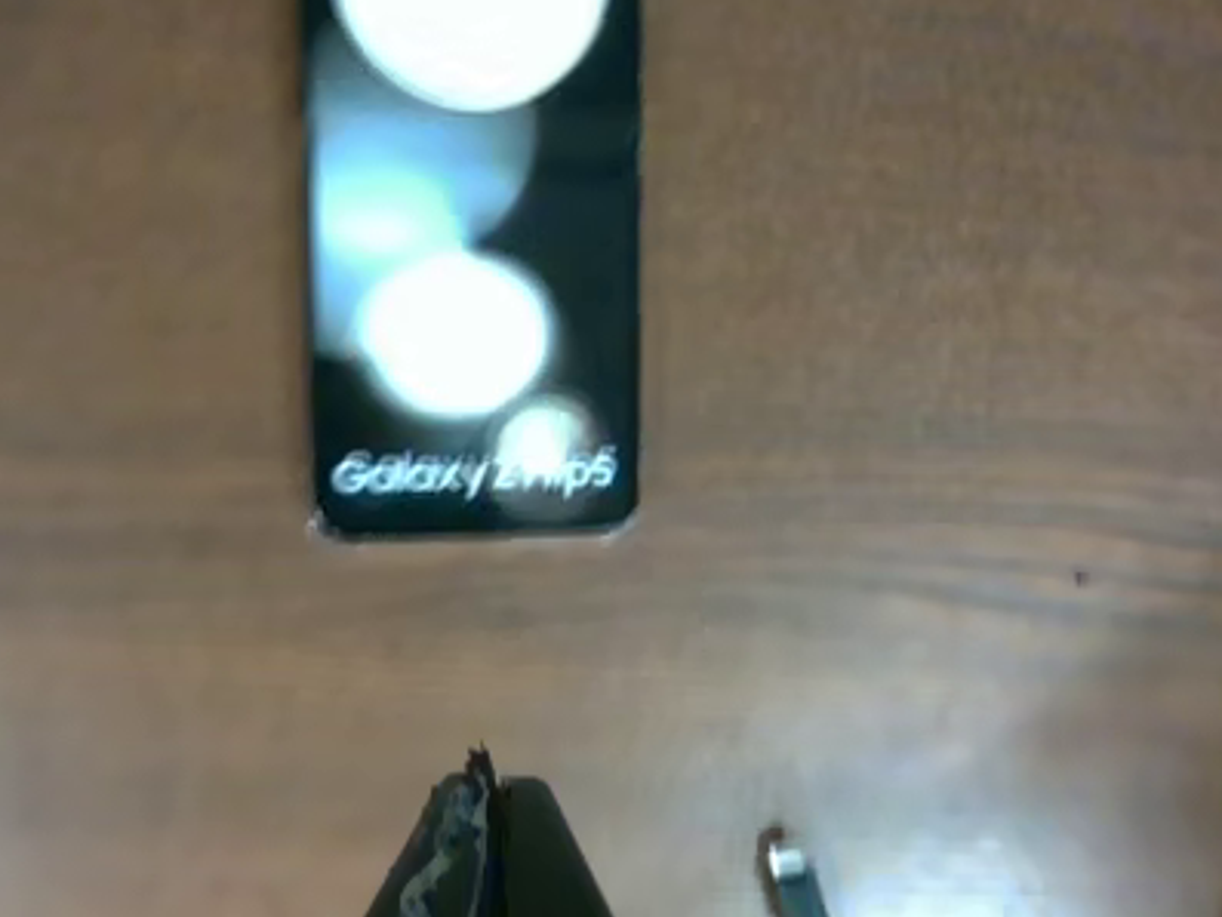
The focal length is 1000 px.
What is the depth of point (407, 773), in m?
0.226
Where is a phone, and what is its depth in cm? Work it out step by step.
Position in the image: (472, 13)
Opposite edges: (309, 229), (638, 229)
Size in pixels = 638 - 309 = 329 px
Physical size ≈ 7.0 cm
Depth = focal length × physical size / size in pixels = 1000 × 7.0 / 329 = 21.3 cm
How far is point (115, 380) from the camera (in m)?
0.211
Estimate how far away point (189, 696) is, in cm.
21.9
